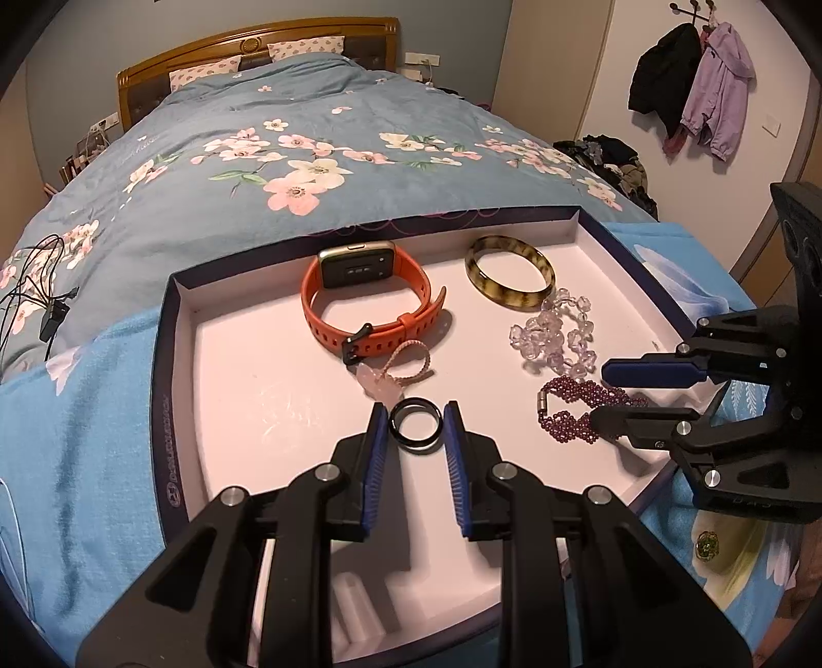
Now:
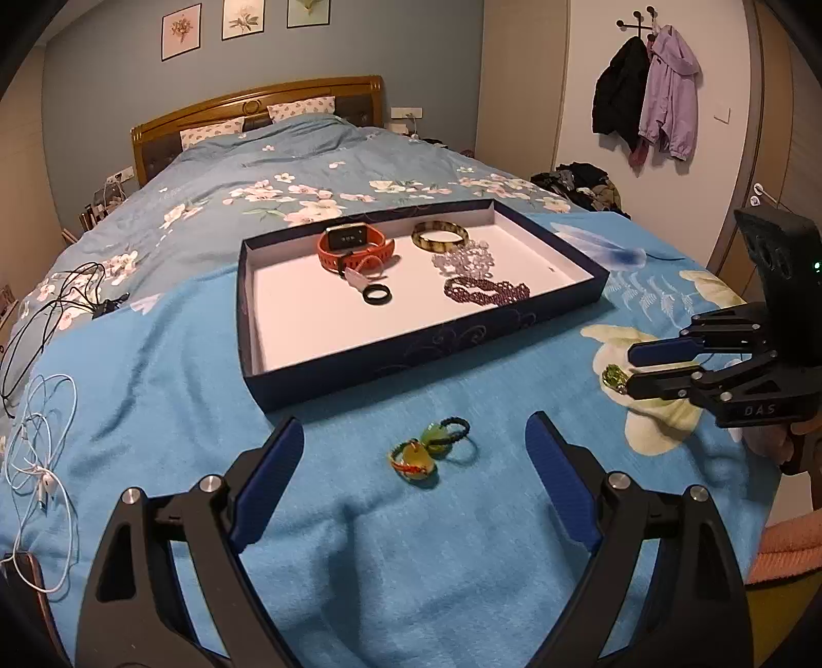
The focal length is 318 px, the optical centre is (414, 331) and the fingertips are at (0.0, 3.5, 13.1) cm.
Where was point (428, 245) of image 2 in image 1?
[498, 293]
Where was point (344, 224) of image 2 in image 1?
[353, 243]
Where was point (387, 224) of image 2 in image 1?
[426, 240]
